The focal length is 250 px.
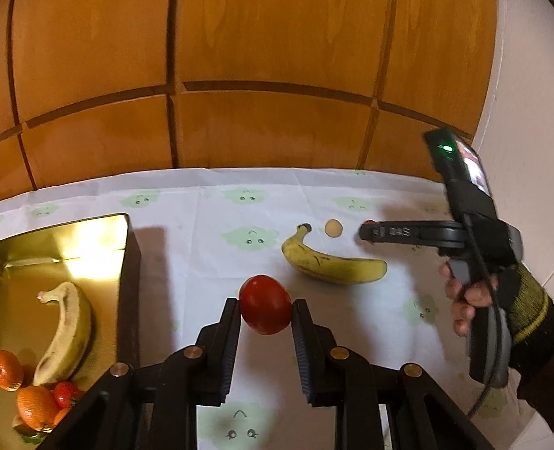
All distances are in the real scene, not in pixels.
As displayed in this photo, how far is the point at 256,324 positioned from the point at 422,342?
209 millimetres

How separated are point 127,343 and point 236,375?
91 millimetres

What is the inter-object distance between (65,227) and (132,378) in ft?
0.807

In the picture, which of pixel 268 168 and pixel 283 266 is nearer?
pixel 283 266

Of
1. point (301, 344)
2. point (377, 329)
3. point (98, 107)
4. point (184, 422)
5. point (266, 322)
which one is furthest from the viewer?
point (98, 107)

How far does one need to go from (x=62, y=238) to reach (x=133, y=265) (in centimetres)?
11.6

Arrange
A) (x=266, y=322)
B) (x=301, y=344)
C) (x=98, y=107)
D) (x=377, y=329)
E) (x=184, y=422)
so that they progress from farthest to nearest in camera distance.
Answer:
1. (x=98, y=107)
2. (x=377, y=329)
3. (x=266, y=322)
4. (x=301, y=344)
5. (x=184, y=422)

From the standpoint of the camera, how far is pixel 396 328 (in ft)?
0.730

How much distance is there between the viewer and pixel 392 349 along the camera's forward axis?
0.202 meters

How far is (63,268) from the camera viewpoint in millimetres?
212

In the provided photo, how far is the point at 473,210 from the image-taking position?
133 mm

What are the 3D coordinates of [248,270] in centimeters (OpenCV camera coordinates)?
(-3.1, 5.0, 26.4)

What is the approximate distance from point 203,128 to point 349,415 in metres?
0.452

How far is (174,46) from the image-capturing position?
300 millimetres

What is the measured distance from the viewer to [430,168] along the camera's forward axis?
55.5cm

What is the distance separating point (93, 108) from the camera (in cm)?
31.8

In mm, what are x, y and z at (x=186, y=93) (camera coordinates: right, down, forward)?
(-152, -233, 361)

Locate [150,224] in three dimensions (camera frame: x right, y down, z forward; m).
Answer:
(-0.170, -0.003, 0.299)

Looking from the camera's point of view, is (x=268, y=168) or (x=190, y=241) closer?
(x=190, y=241)

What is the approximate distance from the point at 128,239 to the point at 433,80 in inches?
25.17

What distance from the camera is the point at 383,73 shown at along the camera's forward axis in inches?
15.29

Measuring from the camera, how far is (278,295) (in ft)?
0.378

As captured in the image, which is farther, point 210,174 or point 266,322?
point 210,174
